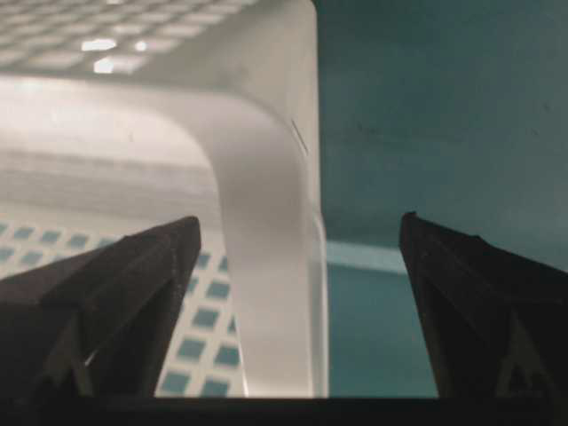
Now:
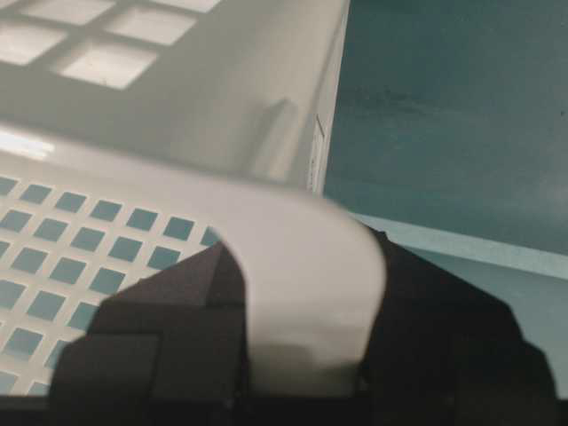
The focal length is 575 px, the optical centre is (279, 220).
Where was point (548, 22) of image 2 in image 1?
[472, 59]
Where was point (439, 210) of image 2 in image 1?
hidden
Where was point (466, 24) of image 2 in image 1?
[395, 71]
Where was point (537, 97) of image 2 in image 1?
[478, 129]
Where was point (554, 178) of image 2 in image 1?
[515, 203]
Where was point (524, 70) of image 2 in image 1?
[459, 106]
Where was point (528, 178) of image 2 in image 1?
[490, 205]
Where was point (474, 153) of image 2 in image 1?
[433, 187]
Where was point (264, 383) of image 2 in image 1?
out of view
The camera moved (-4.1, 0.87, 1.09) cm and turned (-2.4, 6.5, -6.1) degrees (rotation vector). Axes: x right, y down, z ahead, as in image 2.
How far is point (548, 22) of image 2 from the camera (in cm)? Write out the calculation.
Match in image 1: (472, 59)
Lens distortion: small
Without the rotation = (472, 59) rotated by (2.4, -6.5, 6.1) degrees = (420, 56)
Disparity in x = 420 − 548 = -128 px
Pixels from centre = 420 − 279 = 141 px
Depth = (focal length × move right − pixels from centre × move ahead) ÷ disparity = (575 × (-4.1) − 141 × 1.09) ÷ (-128) = (-2357.5 − 153.69) ÷ (-128) = -2511.19 ÷ (-128) = 19.6 cm
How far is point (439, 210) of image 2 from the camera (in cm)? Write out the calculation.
Match in image 1: hidden, so can't triangulate
Depth ≈ 25.7 cm
